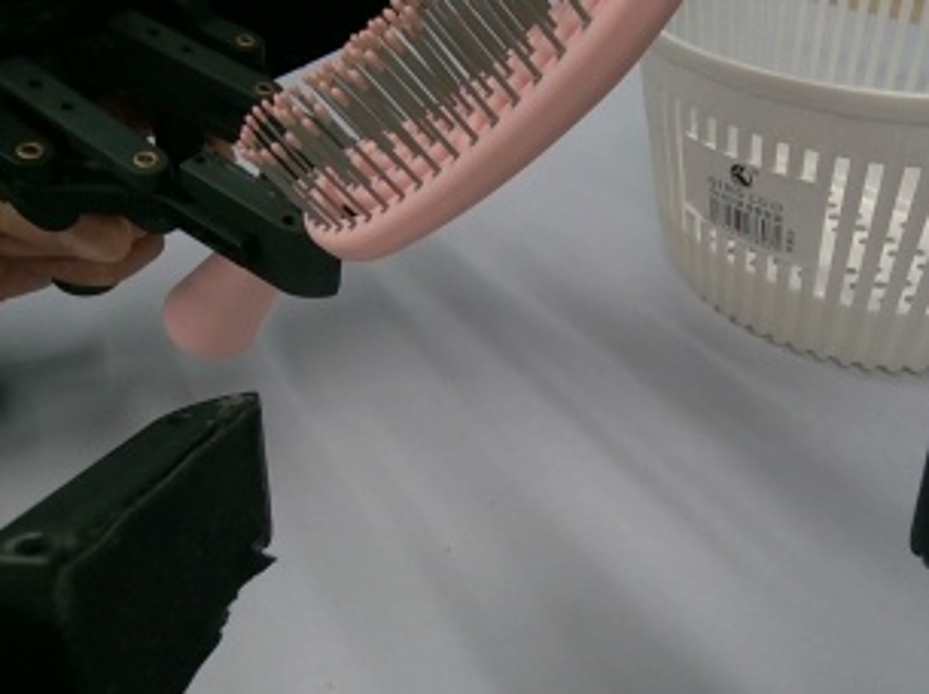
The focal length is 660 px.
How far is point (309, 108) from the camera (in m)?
0.139
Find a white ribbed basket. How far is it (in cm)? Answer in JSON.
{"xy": [912, 144], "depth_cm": 15.5}
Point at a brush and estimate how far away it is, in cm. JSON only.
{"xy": [397, 135], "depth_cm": 12.4}
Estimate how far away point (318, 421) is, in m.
0.260
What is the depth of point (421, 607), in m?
0.202
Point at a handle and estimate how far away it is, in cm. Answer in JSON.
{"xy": [220, 299], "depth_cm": 19.6}
